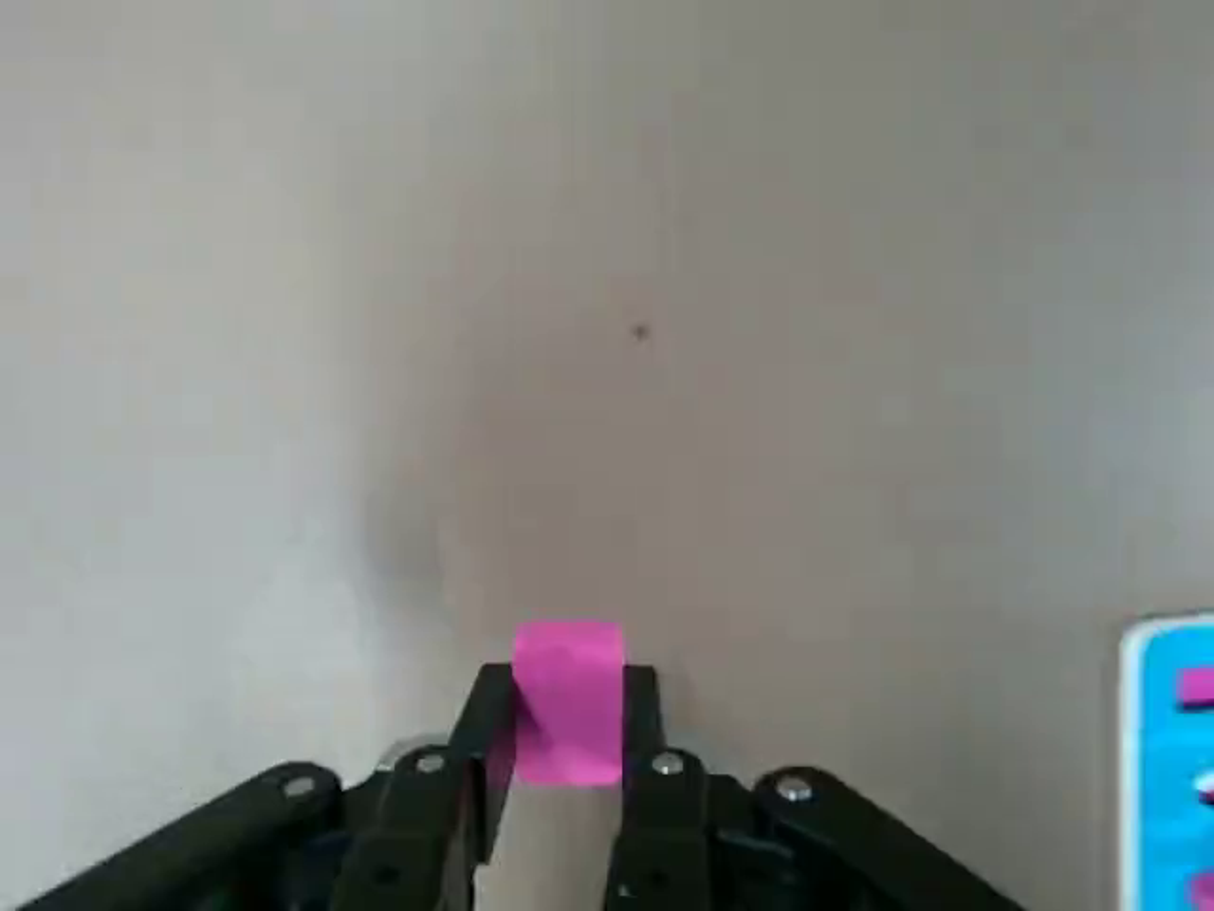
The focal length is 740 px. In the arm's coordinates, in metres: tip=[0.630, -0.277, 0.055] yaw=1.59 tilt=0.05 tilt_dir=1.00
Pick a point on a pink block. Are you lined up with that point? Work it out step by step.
Pink block: at (571, 659)
Where the gripper would land: (571, 704)
Error right in the image ≈ 0.000 m
Error up in the image ≈ 0.013 m
Image right, in the arm's axes = (cos(yaw), sin(yaw)) = (cos(1.59), sin(1.59)) = (-0.019, 1.000)
Image up, in the arm's axes = (-sin(yaw), cos(yaw)) = (-1.000, -0.019)
Move = error right · image right + error up · image up = 0.000 · (-0.019, 1.000) + 0.013 · (-1.000, -0.019) = (-0.013, 0.000) m
Goal = tip + move = (0.630, -0.277) + (-0.013, 0.000) = (0.617, -0.277) m
Length of the move = √((-0.013)² + 0.000²) = 0.013 m
Lined up (within 0.02 m)? 0.013 < 0.02, so yes
